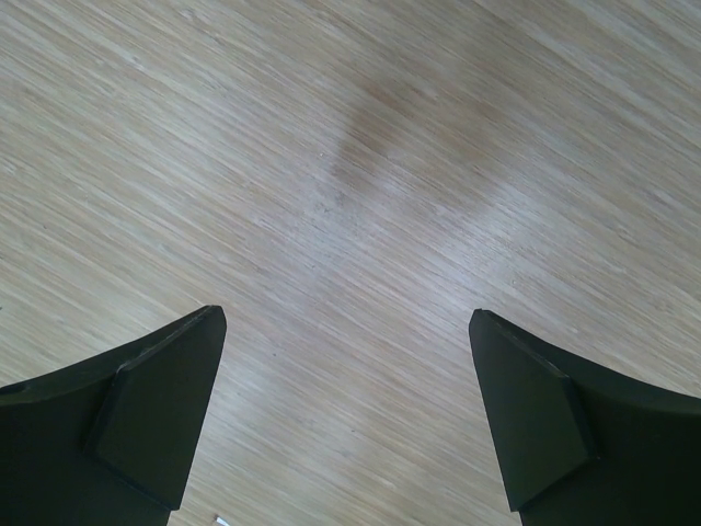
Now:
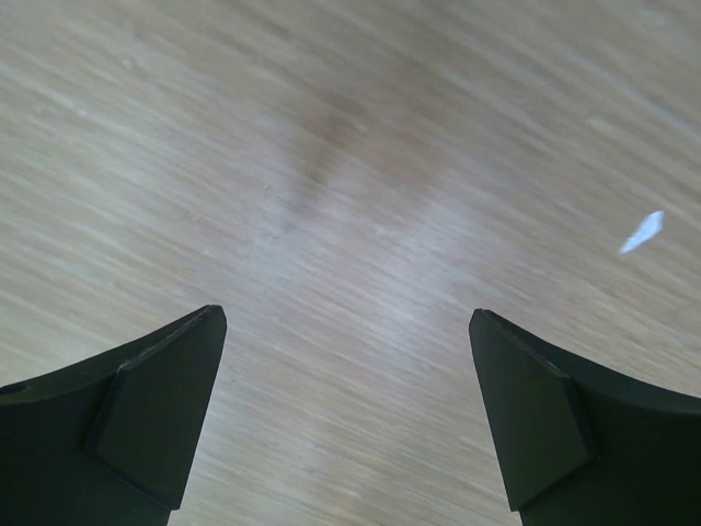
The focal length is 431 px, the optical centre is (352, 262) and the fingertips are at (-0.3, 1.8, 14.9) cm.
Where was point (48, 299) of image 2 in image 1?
[102, 255]
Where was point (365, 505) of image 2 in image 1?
[399, 496]
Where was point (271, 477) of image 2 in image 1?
[305, 454]
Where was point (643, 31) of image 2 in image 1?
out of view
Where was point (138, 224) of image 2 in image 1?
[190, 186]
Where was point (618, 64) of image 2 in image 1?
out of view
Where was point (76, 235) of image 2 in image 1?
[131, 193]
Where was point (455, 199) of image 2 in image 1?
[529, 181]
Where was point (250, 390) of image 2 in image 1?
[290, 366]
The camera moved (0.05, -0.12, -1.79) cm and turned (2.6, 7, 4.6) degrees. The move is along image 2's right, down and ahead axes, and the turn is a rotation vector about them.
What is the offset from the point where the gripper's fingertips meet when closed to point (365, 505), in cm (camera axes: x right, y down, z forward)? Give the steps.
In image 1: (399, 496)
Lens distortion: small
Corrected for the turn = (399, 496) rotated by (-2.6, -7, -4.6) degrees = (366, 517)
Parallax in y = 517 - 505 = 12 px
Pixels from centre = 517 - 262 = 255 px
Depth = (focal length × move down - pixels from centre × move ahead) / parallax = (431 × (-0.12) - 255 × (-1.79)) / 12 = (-51.72 - (-456.45)) / 12 = 404.73 / 12 = 33.7 cm
Right of the camera ≈ 1.0 cm
Down from the camera ≈ 19.2 cm
Offset = (right, down, depth) - fingertips = (1.0, 19.2, 33.7) - (-0.3, 1.8, 14.9) = (1.3, 17.4, 18.8) cm
Between the fingers? no
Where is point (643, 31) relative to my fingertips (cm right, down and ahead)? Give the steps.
In image 1: out of view, so can't triangulate
Depth ≈ 20.6 cm
Right of the camera ≈ 14.1 cm
Down from the camera ≈ -11.2 cm
Offset = (right, down, depth) - fingertips = (14.1, -11.2, 20.6) - (-0.3, 1.8, 14.9) = (14.4, -13.0, 5.7) cm
Between the fingers? no
